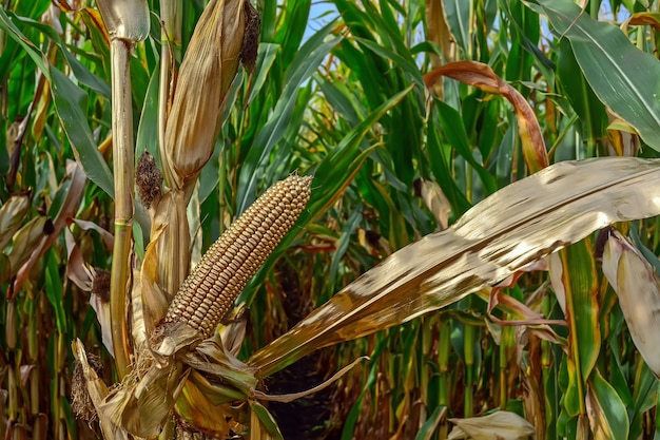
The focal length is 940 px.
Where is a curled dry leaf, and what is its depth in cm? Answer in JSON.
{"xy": [510, 94], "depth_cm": 138.4}
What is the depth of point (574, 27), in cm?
132.6
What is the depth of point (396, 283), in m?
1.215
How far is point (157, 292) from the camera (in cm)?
120.1
